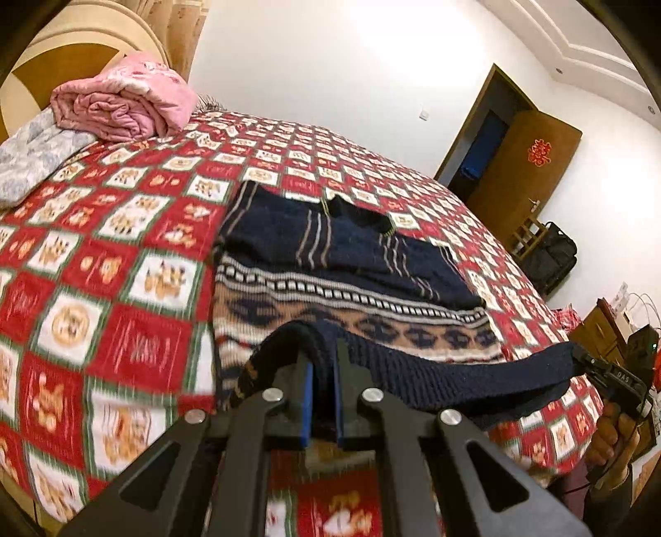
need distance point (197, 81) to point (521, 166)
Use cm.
around 322.9 cm
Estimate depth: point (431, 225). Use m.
around 0.691 m
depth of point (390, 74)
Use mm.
around 1559 mm
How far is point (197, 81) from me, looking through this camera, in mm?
around 1246 mm
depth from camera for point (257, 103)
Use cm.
around 155.7 cm
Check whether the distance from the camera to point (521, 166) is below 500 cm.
yes
